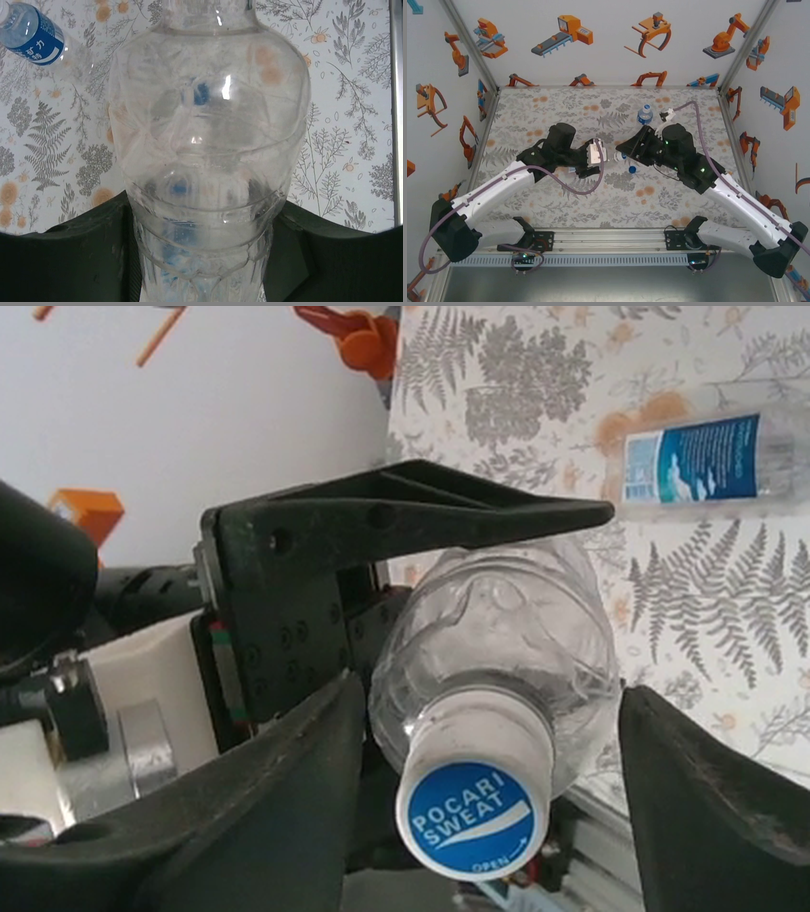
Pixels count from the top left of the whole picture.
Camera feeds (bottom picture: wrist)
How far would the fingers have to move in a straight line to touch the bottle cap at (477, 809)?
approximately 22 mm
